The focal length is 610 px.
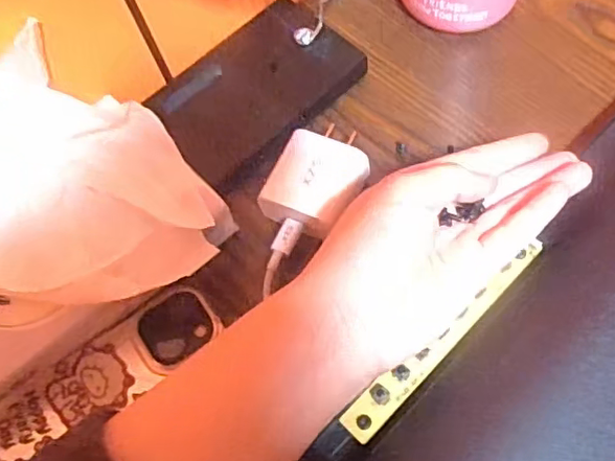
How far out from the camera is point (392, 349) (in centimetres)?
22.9

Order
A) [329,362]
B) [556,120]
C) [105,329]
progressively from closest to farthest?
[329,362] < [105,329] < [556,120]

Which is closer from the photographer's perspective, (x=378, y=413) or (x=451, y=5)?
(x=378, y=413)

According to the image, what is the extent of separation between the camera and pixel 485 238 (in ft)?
0.840

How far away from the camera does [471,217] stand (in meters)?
0.266

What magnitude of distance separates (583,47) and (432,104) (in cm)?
9.7

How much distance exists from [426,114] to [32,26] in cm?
18.8

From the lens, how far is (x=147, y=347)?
284 mm

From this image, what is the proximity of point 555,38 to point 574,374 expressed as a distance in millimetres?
212

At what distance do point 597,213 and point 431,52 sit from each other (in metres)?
0.141

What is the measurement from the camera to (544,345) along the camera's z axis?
235 mm

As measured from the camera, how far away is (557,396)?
0.732ft

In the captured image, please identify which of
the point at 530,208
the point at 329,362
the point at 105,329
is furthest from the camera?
the point at 105,329

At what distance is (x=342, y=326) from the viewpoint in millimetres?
219

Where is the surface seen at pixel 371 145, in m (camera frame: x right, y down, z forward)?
(0.036, -0.045, 0.326)

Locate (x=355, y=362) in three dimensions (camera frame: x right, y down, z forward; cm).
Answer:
(1.8, 4.9, 22.2)

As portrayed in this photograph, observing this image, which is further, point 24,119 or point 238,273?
point 238,273

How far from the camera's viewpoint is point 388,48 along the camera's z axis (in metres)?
0.351

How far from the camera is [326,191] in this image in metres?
0.290

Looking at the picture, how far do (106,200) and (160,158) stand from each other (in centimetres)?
3.2

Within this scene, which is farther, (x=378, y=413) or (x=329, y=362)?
(x=378, y=413)

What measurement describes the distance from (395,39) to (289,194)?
0.428ft

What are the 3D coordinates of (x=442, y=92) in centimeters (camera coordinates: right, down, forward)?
(7.7, -7.8, 33.8)
